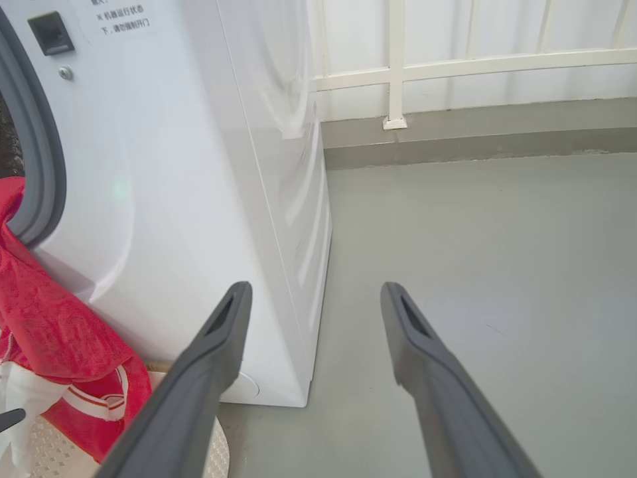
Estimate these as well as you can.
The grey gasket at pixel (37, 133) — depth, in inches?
The grey gasket at pixel (37, 133) appears at a camera distance of 8.7 inches.
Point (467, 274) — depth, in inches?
Point (467, 274) appears at a camera distance of 22.2 inches.
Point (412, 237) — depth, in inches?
Point (412, 237) appears at a camera distance of 25.8 inches.
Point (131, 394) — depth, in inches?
Point (131, 394) appears at a camera distance of 13.9 inches.
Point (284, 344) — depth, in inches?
Point (284, 344) appears at a camera distance of 12.7 inches.
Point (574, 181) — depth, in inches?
Point (574, 181) appears at a camera distance of 28.4 inches.
